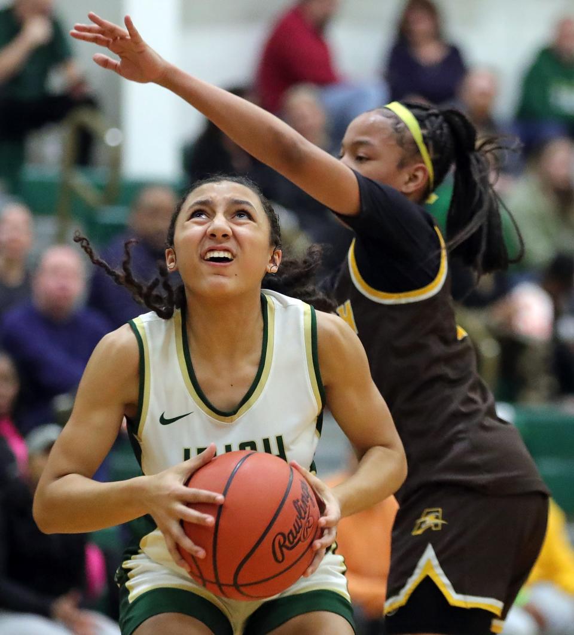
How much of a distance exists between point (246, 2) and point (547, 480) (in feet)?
25.5

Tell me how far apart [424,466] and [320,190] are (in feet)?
2.99

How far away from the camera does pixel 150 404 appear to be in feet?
19.4

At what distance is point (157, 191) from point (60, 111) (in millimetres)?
2965

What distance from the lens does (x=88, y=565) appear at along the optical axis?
36.4ft

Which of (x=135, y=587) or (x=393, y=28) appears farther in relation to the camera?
(x=393, y=28)

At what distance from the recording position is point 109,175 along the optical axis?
1644 centimetres

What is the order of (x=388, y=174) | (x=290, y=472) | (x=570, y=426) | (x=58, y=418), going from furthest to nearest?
(x=570, y=426) > (x=58, y=418) > (x=388, y=174) > (x=290, y=472)

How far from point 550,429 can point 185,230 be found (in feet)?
30.3

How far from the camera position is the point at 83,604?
11.0 metres

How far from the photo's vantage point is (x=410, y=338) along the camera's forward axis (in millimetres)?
6746

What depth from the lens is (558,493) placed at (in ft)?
48.3

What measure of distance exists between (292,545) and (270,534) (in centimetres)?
7

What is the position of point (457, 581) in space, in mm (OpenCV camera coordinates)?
(472, 733, 6555)

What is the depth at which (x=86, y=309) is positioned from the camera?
13852mm

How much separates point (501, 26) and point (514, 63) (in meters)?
0.38

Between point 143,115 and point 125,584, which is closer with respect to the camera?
point 125,584

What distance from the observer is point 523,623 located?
38.7ft

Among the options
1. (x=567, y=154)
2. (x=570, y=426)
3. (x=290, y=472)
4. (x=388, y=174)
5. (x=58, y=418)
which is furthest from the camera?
(x=567, y=154)

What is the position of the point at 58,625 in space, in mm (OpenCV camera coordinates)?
(-1019, 1371, 10516)

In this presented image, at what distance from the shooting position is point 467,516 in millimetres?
6637

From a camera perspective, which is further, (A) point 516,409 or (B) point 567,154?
(B) point 567,154

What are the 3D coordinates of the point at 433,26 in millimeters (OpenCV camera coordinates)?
(1182, -2342, 19000)
